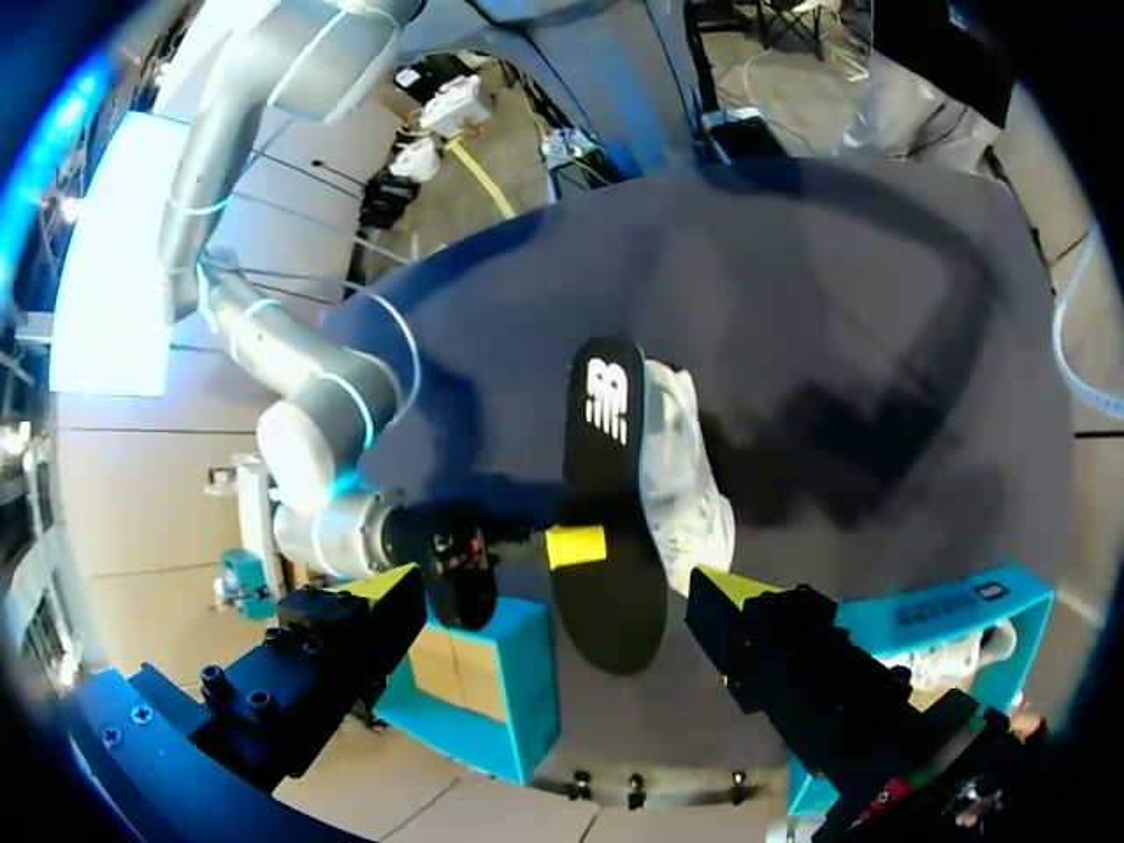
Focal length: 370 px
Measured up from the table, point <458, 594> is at 10.4 inches.
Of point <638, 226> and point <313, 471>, point <313, 471> is higher.
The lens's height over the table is 18.6 inches.
